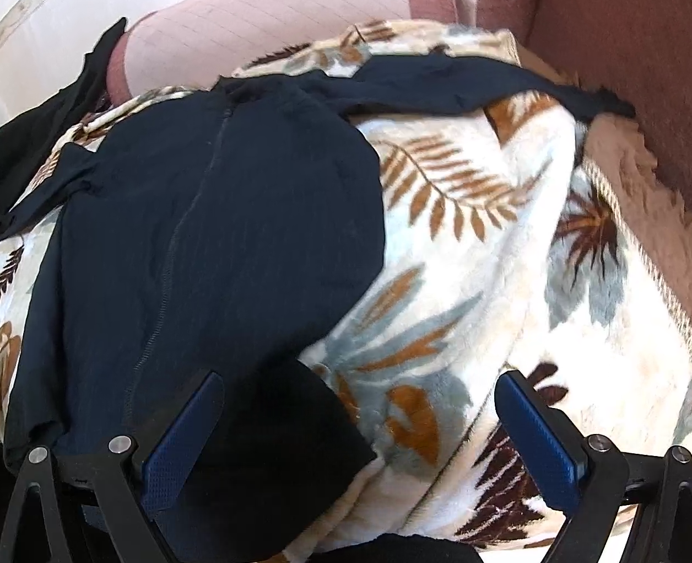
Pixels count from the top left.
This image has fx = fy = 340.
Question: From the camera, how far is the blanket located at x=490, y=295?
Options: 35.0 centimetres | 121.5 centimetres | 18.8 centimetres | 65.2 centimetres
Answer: 18.8 centimetres

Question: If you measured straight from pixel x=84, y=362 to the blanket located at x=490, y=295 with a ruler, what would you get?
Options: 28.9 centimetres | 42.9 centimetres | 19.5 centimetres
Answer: 28.9 centimetres

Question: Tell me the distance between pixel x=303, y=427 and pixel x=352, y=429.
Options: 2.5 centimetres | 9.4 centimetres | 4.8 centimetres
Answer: 2.5 centimetres

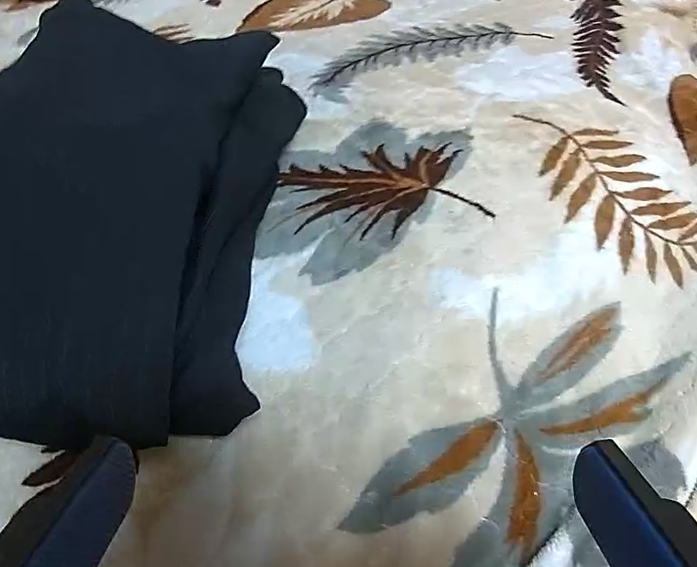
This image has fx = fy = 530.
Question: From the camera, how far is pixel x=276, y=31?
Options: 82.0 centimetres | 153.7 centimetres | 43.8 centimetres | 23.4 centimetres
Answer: 43.8 centimetres

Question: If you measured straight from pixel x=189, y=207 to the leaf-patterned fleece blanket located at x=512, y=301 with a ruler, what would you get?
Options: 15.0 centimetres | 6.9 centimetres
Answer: 15.0 centimetres

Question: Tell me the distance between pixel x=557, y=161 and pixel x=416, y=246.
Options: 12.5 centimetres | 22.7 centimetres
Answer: 12.5 centimetres

